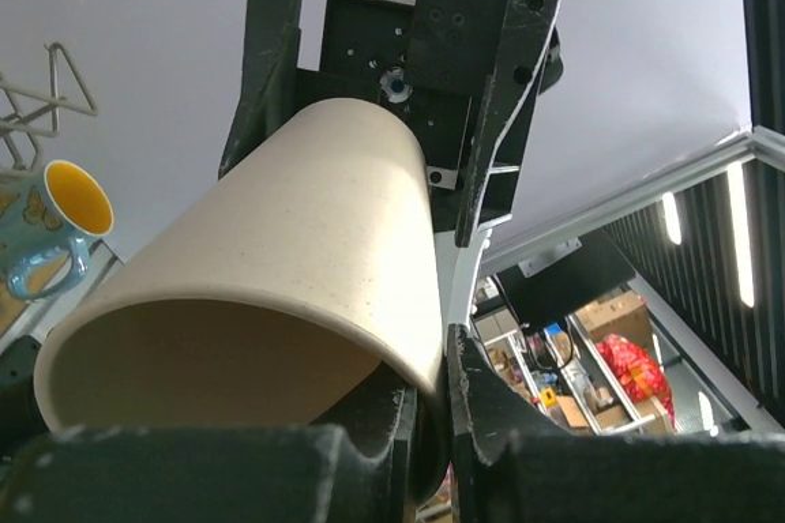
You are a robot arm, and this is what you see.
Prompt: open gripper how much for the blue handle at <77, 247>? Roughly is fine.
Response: 4 cm

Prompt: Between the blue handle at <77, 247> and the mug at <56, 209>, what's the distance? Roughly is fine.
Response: 4 cm

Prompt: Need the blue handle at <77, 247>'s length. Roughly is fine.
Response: 9 cm

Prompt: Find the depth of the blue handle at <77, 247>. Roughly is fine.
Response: 52 cm

